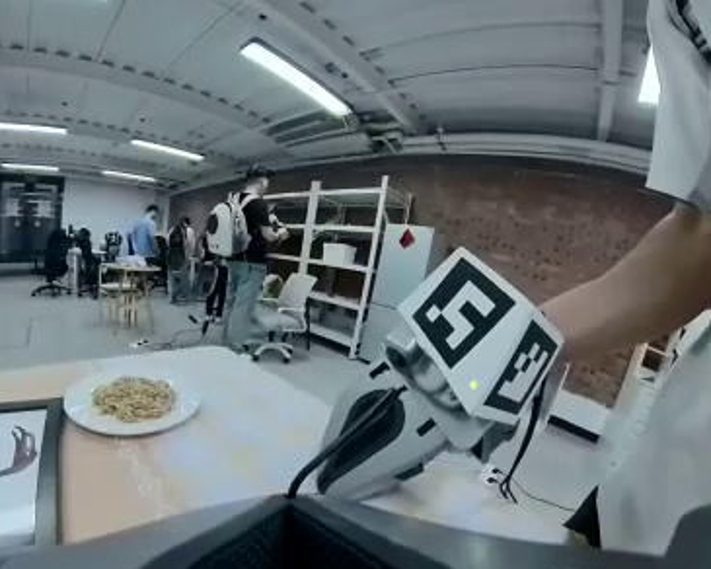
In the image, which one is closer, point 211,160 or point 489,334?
point 489,334

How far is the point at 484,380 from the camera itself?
0.484ft

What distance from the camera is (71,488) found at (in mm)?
111

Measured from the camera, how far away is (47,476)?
10.3 cm

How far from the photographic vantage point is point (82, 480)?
123mm

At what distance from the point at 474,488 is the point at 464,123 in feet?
13.309

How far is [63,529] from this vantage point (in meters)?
0.080

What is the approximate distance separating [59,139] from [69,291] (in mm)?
2657

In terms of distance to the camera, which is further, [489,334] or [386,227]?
[386,227]

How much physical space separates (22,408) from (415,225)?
381.0cm

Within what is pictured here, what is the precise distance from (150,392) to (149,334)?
9.993ft

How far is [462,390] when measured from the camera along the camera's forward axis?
0.505ft

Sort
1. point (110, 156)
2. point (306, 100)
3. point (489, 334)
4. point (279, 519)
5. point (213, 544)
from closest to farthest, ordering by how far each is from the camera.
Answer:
point (213, 544) → point (279, 519) → point (489, 334) → point (306, 100) → point (110, 156)

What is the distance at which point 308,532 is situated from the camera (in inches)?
2.95

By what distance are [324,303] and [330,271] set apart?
427 mm

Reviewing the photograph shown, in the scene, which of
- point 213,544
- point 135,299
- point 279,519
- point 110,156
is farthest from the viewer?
point 110,156

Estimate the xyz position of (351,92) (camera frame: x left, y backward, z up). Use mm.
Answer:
(-40, -3136, 2130)

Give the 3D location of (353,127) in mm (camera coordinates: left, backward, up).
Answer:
(-36, -3567, 1924)

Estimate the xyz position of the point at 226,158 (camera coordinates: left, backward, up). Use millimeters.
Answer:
(2182, -4908, 2360)

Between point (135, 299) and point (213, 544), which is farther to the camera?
point (135, 299)

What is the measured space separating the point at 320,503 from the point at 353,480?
0.111 m

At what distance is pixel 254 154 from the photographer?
4.907 m

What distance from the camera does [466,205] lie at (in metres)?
3.415
